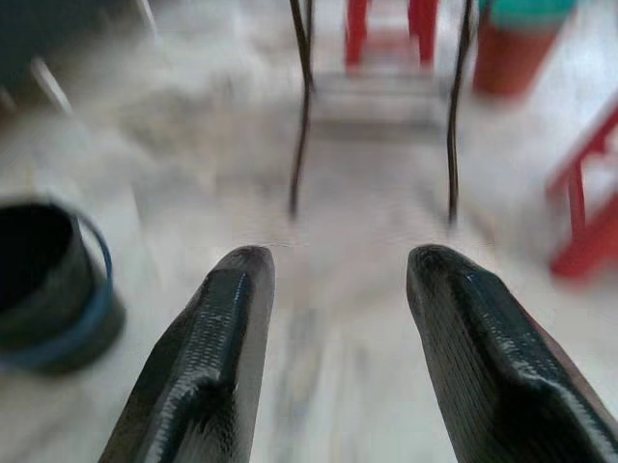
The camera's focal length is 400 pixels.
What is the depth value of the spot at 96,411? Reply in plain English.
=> The spot at 96,411 appears at a camera distance of 32.0 inches.
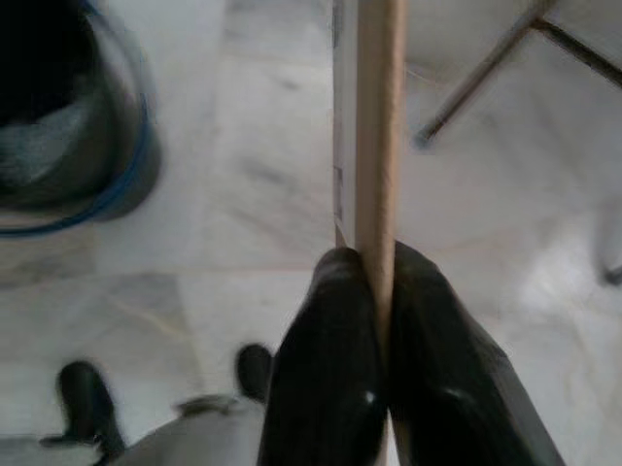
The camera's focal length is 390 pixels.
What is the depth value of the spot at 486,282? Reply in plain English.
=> The spot at 486,282 appears at a camera distance of 26.7 inches.
